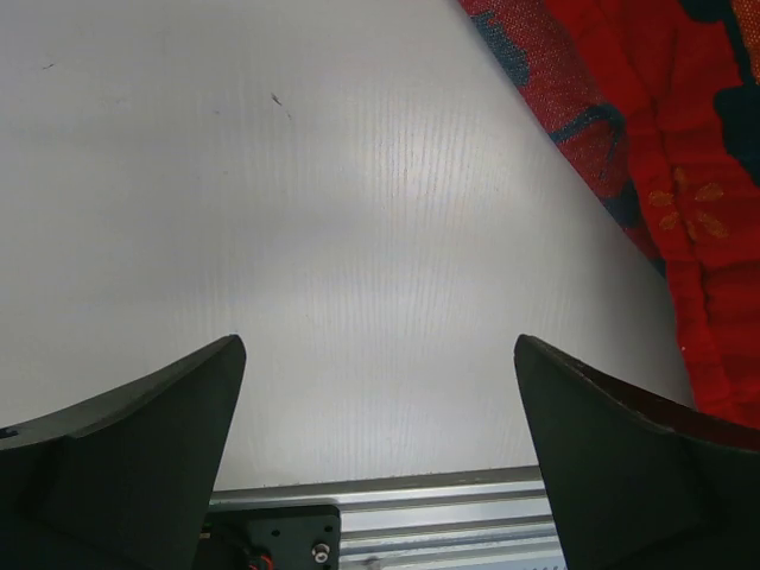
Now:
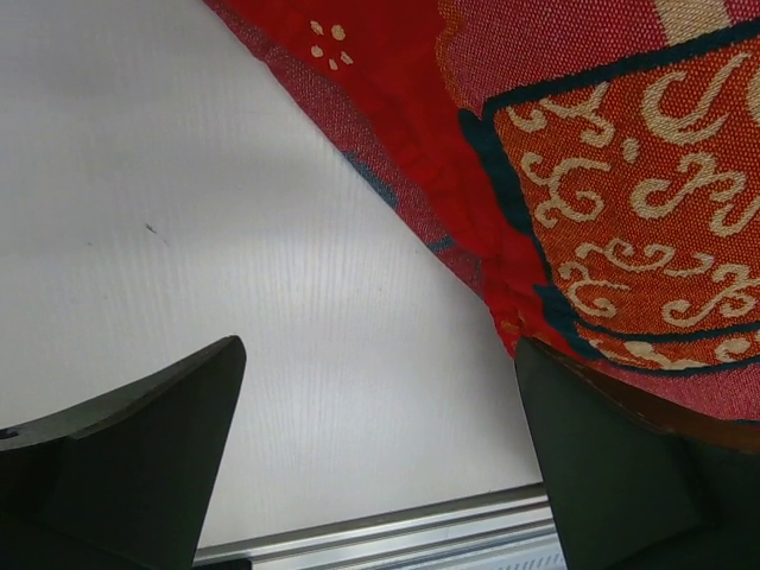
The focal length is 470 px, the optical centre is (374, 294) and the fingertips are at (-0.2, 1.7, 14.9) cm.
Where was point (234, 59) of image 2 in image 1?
out of view
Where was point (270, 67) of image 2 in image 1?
out of view
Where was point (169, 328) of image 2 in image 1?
[283, 214]
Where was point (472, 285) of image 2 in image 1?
[598, 184]
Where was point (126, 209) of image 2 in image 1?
[255, 76]
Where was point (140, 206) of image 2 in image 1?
[269, 69]
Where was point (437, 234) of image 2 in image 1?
[568, 114]
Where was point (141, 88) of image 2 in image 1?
out of view
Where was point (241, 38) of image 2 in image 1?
out of view
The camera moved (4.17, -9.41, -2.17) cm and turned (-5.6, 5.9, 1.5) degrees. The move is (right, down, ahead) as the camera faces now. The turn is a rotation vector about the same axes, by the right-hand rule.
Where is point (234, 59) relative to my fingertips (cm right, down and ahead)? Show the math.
Same point in image 1: out of view, so can't triangulate
Depth by eye ≈ 23.6 cm
Right of the camera = (x - centre x) · depth / focal length = (234 - 374) · 23.6 / 470 = -7.0 cm
Down from the camera = (y - centre y) · depth / focal length = (59 - 294) · 23.6 / 470 = -11.8 cm
Offset = (right, down, depth) - fingertips = (-7.0, -11.8, 23.6) - (-0.2, 1.7, 14.9) = (-6.8, -13.5, 8.7) cm
Would closing now pinch that exact spot? no
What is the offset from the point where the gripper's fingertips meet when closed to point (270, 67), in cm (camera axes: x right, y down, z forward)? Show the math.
Same point in image 1: out of view, so can't triangulate
Depth by eye ≈ 23.7 cm
Right of the camera = (x - centre x) · depth / focal length = (270 - 374) · 23.7 / 470 = -5.2 cm
Down from the camera = (y - centre y) · depth / focal length = (67 - 294) · 23.7 / 470 = -11.4 cm
Offset = (right, down, depth) - fingertips = (-5.2, -11.4, 23.7) - (-0.2, 1.7, 14.9) = (-5.0, -13.1, 8.8) cm
Would closing now pinch that exact spot? no
